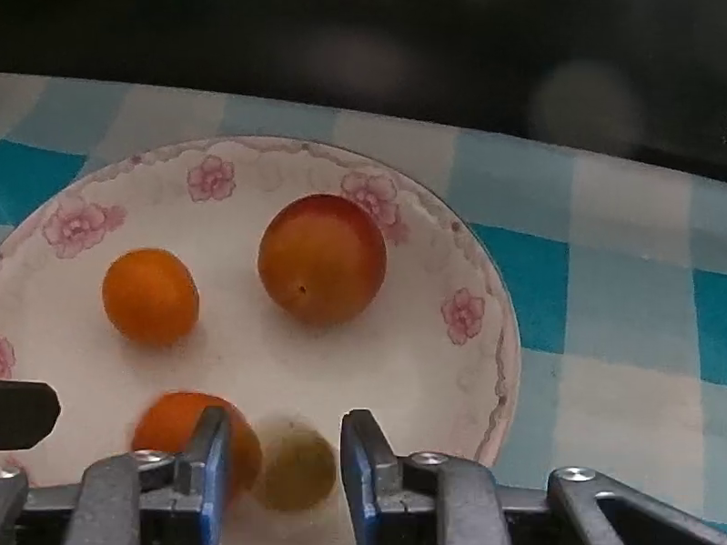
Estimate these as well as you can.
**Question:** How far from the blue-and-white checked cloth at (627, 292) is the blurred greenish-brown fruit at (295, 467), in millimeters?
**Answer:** 149 millimeters or so.

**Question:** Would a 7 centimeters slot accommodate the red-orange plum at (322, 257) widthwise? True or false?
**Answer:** True

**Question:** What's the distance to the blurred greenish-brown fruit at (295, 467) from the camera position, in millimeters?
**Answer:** The camera is 192 millimeters from the blurred greenish-brown fruit at (295, 467).

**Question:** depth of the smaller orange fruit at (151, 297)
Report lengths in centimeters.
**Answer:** The camera is 21.7 centimeters from the smaller orange fruit at (151, 297).

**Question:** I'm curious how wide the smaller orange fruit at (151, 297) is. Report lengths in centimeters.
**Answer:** About 3.2 centimeters across.

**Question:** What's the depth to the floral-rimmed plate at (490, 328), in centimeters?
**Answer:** Around 20.3 centimeters.

